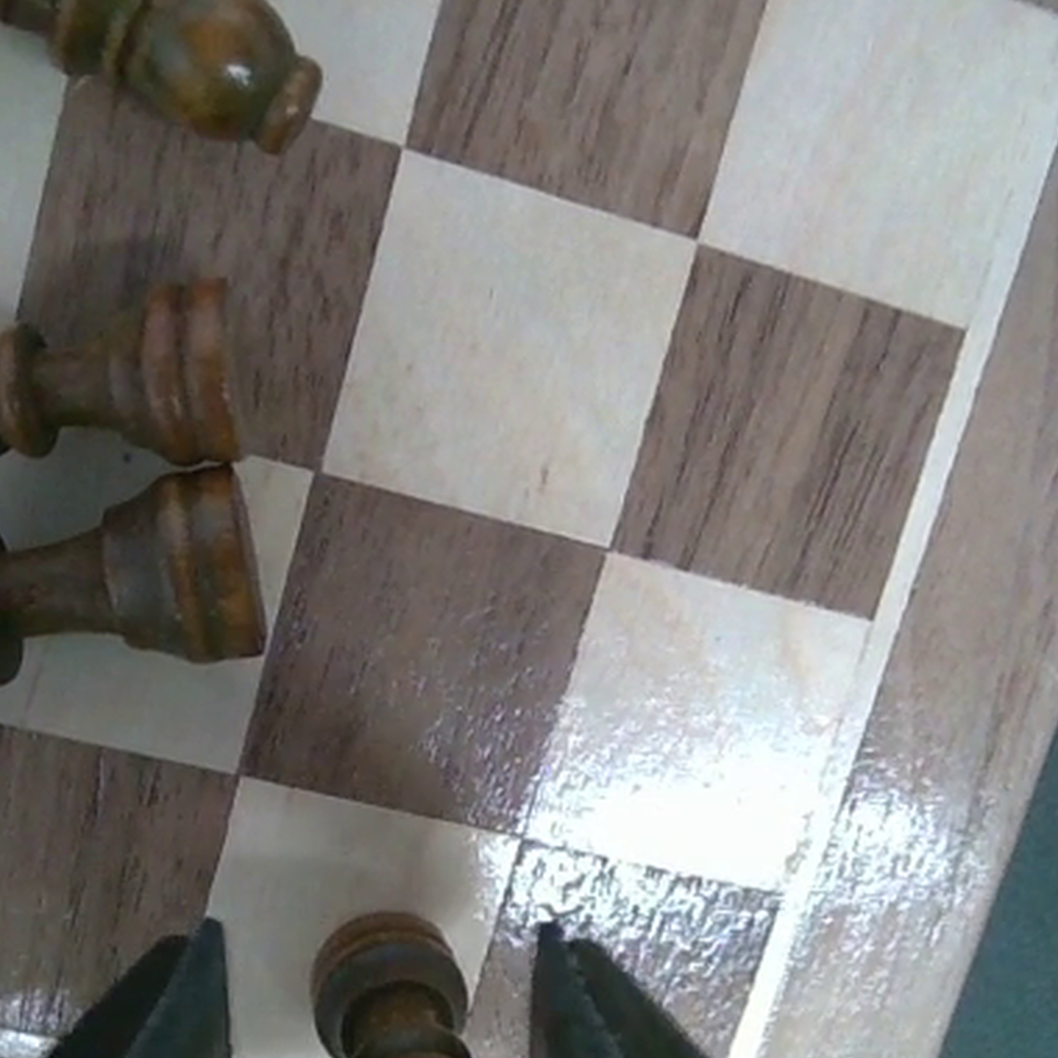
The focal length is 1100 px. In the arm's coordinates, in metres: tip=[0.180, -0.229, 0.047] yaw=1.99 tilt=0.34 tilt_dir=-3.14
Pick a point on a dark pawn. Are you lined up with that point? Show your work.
Dark pawn: pixel (388, 987)
Where the gripper would land: (380, 980)
Error right in the picture ≈ 0.001 m
Error up in the picture ≈ -0.004 m
Picture right, in the arm's axes = (cos(yaw), sin(yaw)) = (cos(1.99), sin(1.99)) = (-0.407, 0.913)
Picture up, in the arm's axes = (-sin(yaw), cos(yaw)) = (-0.913, -0.407)
Move = error right × picture right + error up × picture up = 0.001 × (-0.407, 0.913) + (-0.004) × (-0.913, -0.407) = (0.003, 0.003) m
Target = tip + move = (0.180, -0.229) + (0.003, 0.003) = (0.183, -0.226) m
Length of the move = √(0.003² + 0.003²) = 0.004 m
Lined up (within 0.02 m)? 0.004 < 0.02, so yes
